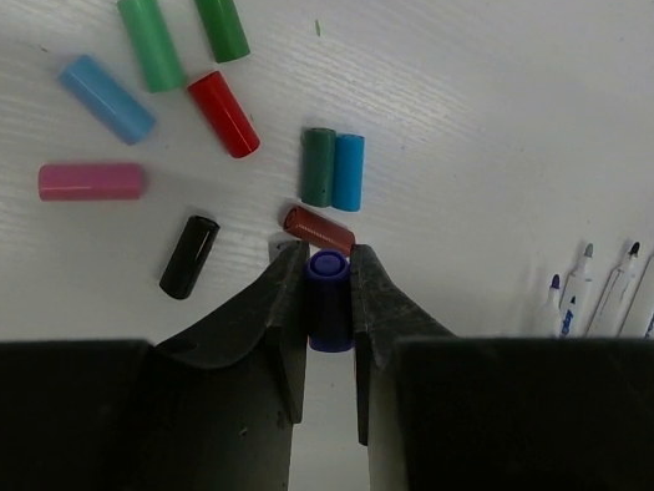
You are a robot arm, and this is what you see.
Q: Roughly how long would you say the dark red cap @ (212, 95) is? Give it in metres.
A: around 0.030m
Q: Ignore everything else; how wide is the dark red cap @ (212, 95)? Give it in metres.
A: around 0.012m
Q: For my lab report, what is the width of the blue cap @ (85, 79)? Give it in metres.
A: around 0.013m
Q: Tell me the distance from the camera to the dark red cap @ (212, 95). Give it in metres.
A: around 0.167m
